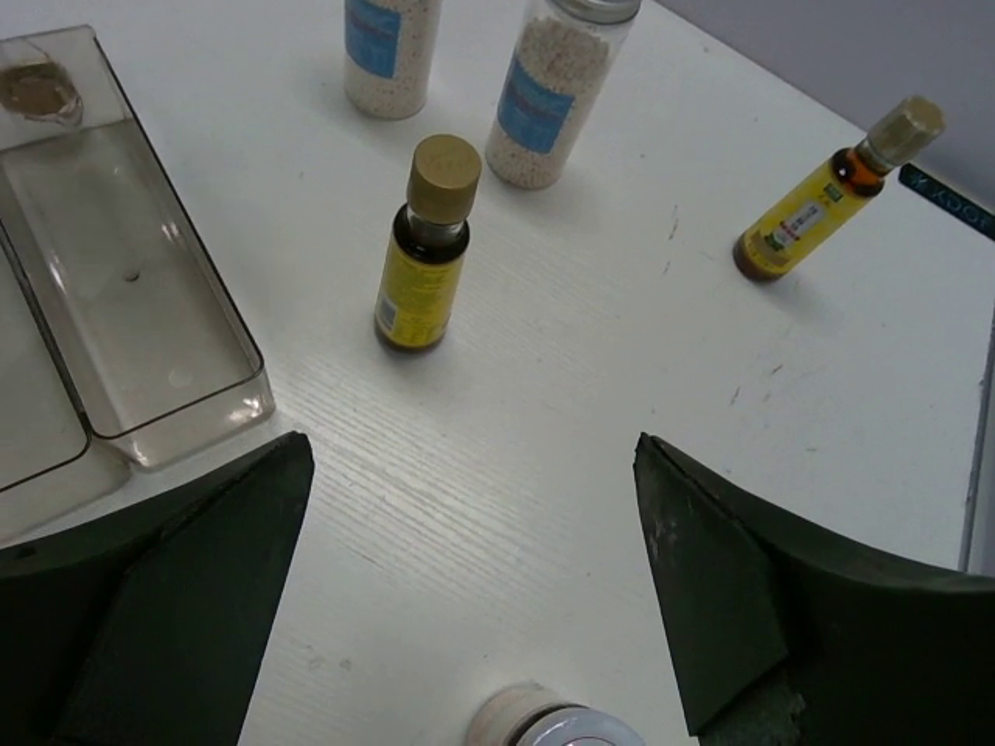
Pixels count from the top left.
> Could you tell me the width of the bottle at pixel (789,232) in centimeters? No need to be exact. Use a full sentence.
The width of the bottle at pixel (789,232) is 4 cm.
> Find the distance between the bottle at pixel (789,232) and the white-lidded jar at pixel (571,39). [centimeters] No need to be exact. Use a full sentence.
Going straight from the bottle at pixel (789,232) to the white-lidded jar at pixel (571,39) covers 20 cm.
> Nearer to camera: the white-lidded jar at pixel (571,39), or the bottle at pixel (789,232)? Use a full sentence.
Measured from the camera, the closer of the white-lidded jar at pixel (571,39) and the bottle at pixel (789,232) is the white-lidded jar.
